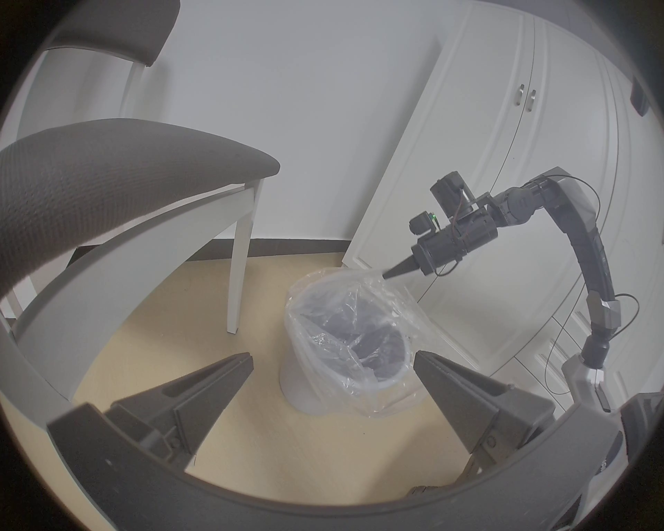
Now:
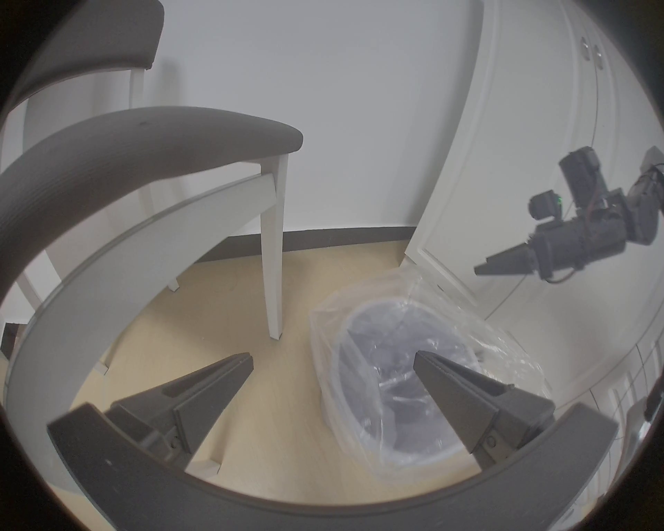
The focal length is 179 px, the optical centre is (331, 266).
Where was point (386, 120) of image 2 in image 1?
[333, 148]
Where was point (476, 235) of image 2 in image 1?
[399, 244]
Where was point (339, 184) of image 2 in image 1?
[288, 199]
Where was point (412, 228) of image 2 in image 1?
[347, 242]
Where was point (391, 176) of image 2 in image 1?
[332, 196]
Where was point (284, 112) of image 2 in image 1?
[251, 132]
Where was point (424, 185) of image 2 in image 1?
[360, 205]
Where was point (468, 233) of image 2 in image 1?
[393, 243]
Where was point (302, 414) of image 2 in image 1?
[265, 396]
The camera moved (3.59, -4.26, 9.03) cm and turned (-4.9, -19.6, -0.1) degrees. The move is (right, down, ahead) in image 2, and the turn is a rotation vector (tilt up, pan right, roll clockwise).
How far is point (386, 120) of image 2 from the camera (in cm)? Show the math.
Same point in image 1: (333, 148)
Lens distortion: too large to triangulate
Depth: about 51.9 cm
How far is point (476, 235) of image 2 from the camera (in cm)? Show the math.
Same point in image 1: (399, 244)
Lens distortion: too large to triangulate
Depth: about 44.2 cm
